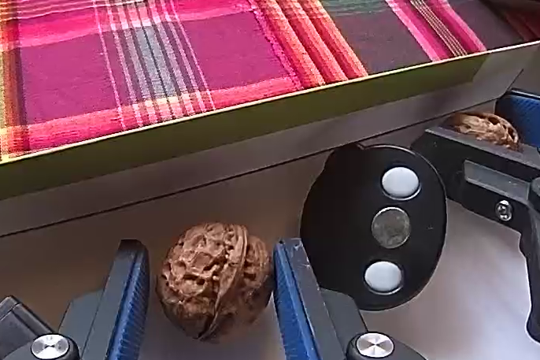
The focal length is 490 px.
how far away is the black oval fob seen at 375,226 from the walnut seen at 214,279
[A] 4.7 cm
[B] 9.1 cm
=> [A]
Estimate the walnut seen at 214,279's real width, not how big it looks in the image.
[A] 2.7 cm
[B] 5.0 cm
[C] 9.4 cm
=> [A]
